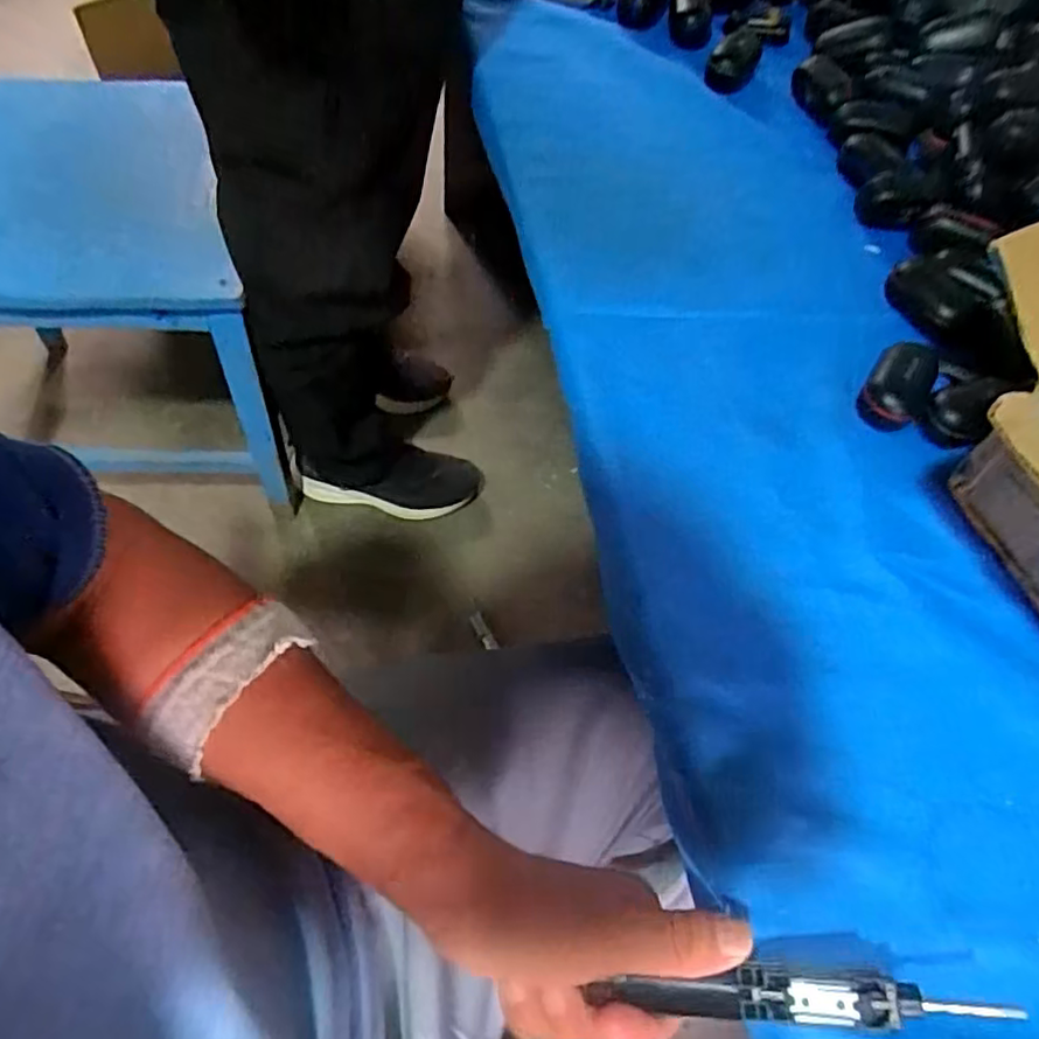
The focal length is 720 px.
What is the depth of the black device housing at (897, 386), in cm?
46.9
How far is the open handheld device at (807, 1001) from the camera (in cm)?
27.1
